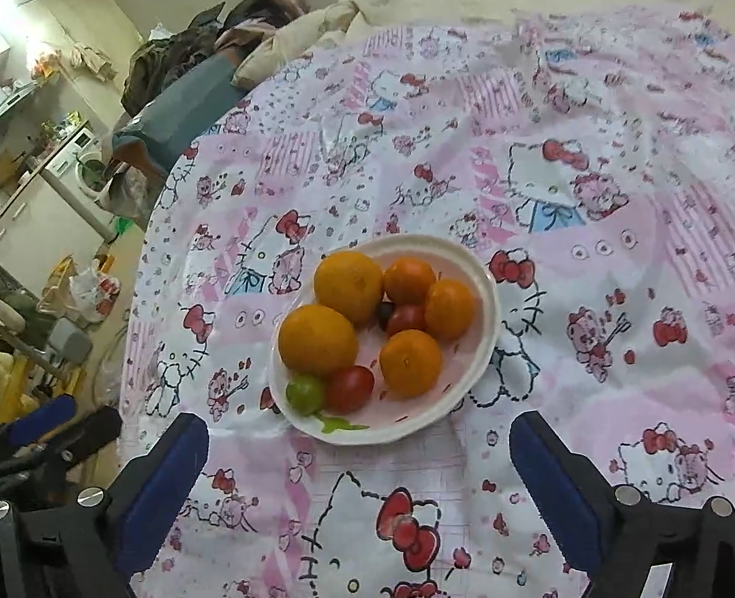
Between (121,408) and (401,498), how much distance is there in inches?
16.45

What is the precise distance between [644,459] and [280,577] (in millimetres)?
253

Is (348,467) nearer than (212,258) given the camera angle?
Yes

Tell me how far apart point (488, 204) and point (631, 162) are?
0.153 metres

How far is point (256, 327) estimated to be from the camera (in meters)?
0.368

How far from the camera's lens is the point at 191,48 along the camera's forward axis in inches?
29.31

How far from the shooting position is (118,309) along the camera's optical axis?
5.481 feet

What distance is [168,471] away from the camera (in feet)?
0.273

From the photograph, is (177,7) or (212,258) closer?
(212,258)

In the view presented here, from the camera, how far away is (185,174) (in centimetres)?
54.0

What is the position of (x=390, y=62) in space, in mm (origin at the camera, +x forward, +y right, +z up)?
(605, 44, 432)

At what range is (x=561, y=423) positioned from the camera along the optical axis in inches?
8.46

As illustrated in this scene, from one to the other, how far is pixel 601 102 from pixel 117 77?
3413 mm

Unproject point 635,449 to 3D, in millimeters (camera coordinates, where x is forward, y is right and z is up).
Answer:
(178, 164, -89)

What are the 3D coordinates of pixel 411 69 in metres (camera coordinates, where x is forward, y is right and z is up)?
(0.590, 0.080, 0.405)

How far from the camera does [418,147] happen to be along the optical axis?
45.3cm

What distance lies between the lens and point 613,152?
308 mm

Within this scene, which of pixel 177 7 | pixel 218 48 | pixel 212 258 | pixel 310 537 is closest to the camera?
pixel 310 537

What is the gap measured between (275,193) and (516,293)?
0.371 metres

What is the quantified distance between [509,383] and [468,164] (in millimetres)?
259

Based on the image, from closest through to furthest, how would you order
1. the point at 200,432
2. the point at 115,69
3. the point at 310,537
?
the point at 200,432, the point at 310,537, the point at 115,69

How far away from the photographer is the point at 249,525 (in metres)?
0.251

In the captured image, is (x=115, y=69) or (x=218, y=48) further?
(x=115, y=69)
